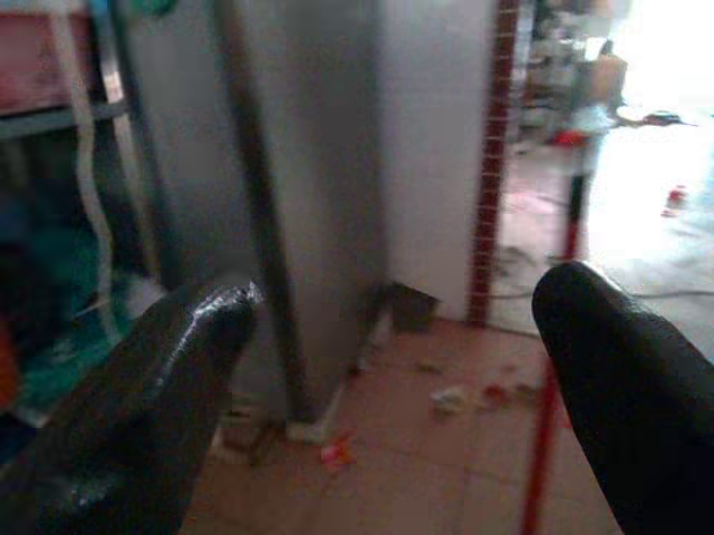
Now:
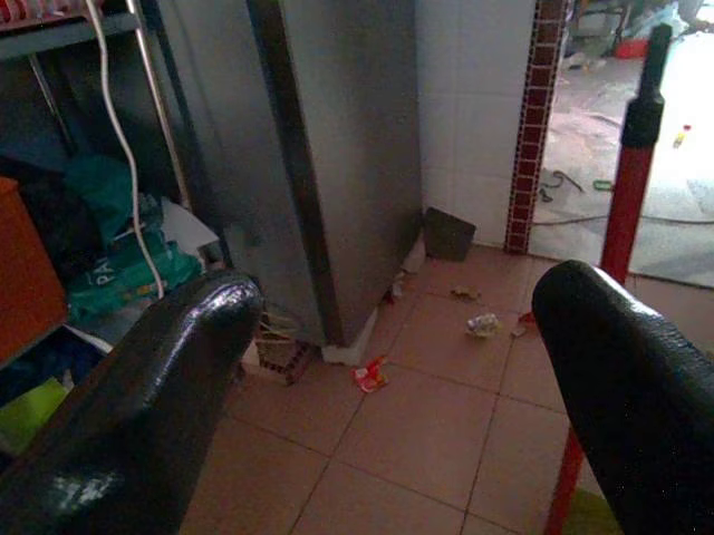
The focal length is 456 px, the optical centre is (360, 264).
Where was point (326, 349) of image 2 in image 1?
[291, 426]
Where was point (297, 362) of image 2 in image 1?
[261, 441]
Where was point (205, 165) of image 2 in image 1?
[175, 241]
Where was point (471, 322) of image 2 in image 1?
[437, 396]
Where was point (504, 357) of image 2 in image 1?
[471, 431]
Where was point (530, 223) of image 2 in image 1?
[488, 296]
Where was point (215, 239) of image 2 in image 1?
hidden
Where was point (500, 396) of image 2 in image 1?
[468, 472]
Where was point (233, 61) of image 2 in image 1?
[209, 147]
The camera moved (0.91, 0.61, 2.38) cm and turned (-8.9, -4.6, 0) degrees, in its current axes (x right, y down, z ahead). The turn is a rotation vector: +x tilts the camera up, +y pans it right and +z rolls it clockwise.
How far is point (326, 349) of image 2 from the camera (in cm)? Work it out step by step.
Same point in image 1: (291, 426)
Lens distortion: small
With the camera's turn undone = (291, 426) rotated by (8.9, 4.6, 0) degrees = (330, 349)
Disparity in x = 330 − 326 = 4 px, too small to triangulate
Estimated depth ≈ 112.7 cm
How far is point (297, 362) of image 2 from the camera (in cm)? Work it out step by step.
Same point in image 1: (261, 441)
Lens distortion: small
With the camera's turn undone = (261, 441) rotated by (8.9, 4.6, 0) degrees = (302, 362)
Disparity in x = 302 − 297 = 5 px, too small to triangulate
Estimated depth ≈ 111.3 cm
